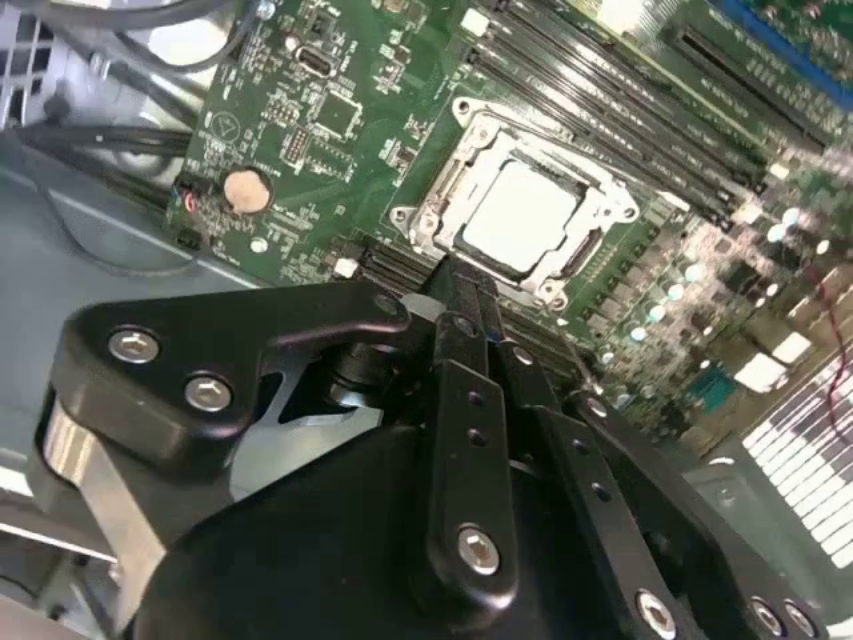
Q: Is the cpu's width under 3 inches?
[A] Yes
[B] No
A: A
